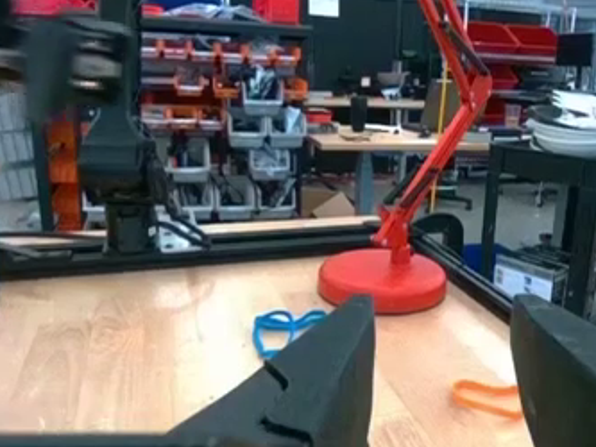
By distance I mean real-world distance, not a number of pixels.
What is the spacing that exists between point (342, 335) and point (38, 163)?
271.0cm

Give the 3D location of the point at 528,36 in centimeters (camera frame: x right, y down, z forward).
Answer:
(197.2, -160.1, 470.0)

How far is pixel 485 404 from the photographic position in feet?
1.40

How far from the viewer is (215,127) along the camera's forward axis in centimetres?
228.2

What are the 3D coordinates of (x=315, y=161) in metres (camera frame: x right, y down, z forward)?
(0.104, -0.322, 3.048)

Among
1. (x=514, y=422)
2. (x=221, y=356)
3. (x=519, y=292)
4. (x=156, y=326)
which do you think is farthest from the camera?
(x=519, y=292)

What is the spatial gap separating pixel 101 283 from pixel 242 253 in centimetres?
16.6

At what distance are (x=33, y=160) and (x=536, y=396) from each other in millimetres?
2773

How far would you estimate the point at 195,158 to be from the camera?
2.30m

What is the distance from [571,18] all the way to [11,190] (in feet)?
16.21

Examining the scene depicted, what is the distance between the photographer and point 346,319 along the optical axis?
0.302 feet

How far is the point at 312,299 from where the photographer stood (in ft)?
2.10

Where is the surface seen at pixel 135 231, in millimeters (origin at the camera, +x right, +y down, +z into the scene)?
(-192, 10, 737)

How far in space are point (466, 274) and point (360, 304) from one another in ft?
1.92

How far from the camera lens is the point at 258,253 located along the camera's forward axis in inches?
29.87

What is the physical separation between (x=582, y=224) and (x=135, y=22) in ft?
5.24

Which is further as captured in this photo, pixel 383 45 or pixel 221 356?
pixel 383 45

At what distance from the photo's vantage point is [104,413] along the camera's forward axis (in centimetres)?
44.4

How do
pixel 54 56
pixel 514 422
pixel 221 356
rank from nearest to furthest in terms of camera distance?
1. pixel 54 56
2. pixel 514 422
3. pixel 221 356

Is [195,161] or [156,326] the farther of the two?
[195,161]

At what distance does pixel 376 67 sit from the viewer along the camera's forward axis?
4.88 meters

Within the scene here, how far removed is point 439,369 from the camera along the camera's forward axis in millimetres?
489

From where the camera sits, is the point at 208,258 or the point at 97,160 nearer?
the point at 97,160
